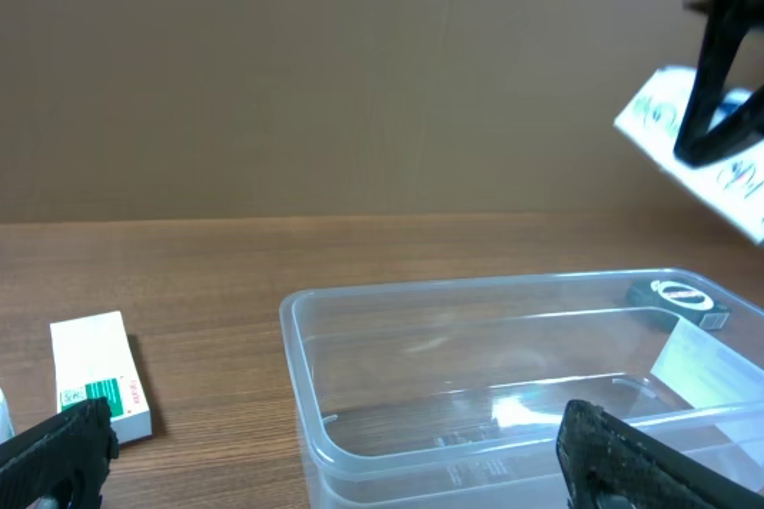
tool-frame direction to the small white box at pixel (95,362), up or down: down
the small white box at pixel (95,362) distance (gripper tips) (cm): 28.2
